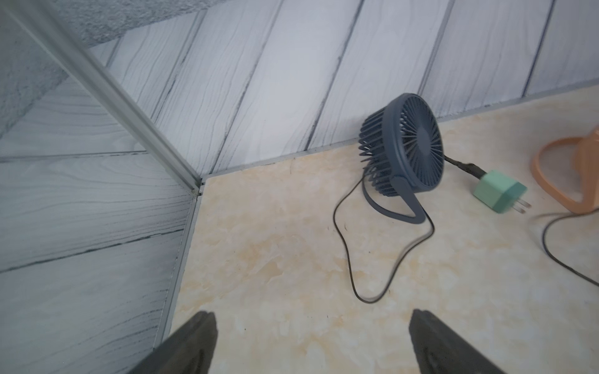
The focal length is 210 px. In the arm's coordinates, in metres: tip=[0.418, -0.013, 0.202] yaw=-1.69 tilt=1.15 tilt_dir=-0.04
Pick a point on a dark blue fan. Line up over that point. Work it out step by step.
Dark blue fan: at (408, 145)
Where the gripper would land: (335, 351)
Error right in the image ~ 0.117 m
Error up in the image ~ 0.192 m
Image right, in the arm's axes = (cos(yaw), sin(yaw)) = (cos(-1.69), sin(-1.69)) = (-0.119, -0.993)
Image up, in the arm's axes = (-sin(yaw), cos(yaw)) = (0.993, -0.119)
Move = error right * image right + error up * image up = 0.117 * (-0.119, -0.993) + 0.192 * (0.993, -0.119) = (0.177, -0.139) m
Target = tip + move = (0.418, -0.013) + (0.177, -0.139) = (0.595, -0.152) m
Distance to move = sqrt(0.177**2 + (-0.139)**2) = 0.225 m
Lined up already (within 0.02 m)? 0.225 >= 0.02, so no
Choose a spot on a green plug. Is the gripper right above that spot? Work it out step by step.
Green plug: at (499, 191)
Where the gripper would land: (335, 351)
Error right in the image ~ 0.231 m
Error up in the image ~ 0.157 m
Image right, in the arm's axes = (cos(yaw), sin(yaw)) = (cos(-1.69), sin(-1.69)) = (-0.119, -0.993)
Image up, in the arm's axes = (-sin(yaw), cos(yaw)) = (0.993, -0.119)
Move = error right * image right + error up * image up = 0.231 * (-0.119, -0.993) + 0.157 * (0.993, -0.119) = (0.128, -0.248) m
Target = tip + move = (0.418, -0.013) + (0.128, -0.248) = (0.546, -0.261) m
Distance to move = sqrt(0.128**2 + (-0.248)**2) = 0.279 m
Lined up (within 0.02 m)? 0.279 >= 0.02, so no
